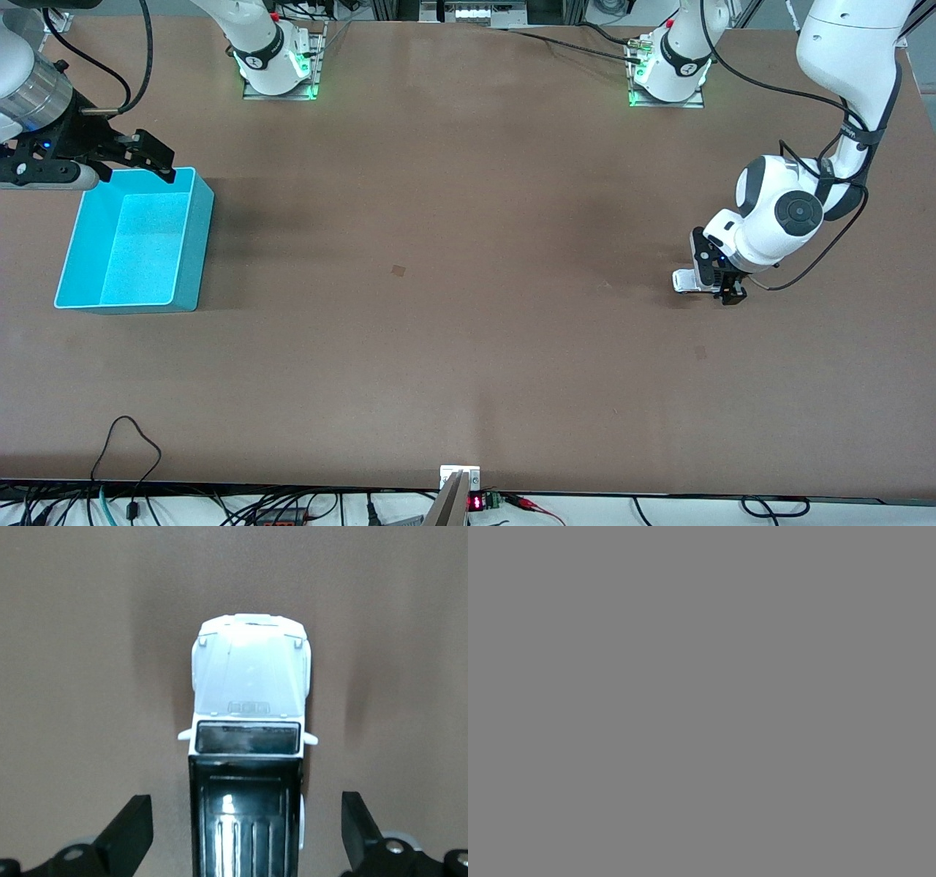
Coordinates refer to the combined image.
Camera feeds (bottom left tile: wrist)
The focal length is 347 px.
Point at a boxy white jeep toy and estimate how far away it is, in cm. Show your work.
Position in the image: (249, 749)
Edge pixels: (189, 748), (304, 748)
Apparent span = 304 - 189 = 115 px
Physical span: about 4.3 cm
Depth = focal length * physical span / apparent span = 347 * 4.3 / 115 = 13.0 cm
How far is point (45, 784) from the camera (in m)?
0.183
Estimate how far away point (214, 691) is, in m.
0.140
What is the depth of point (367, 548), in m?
0.160
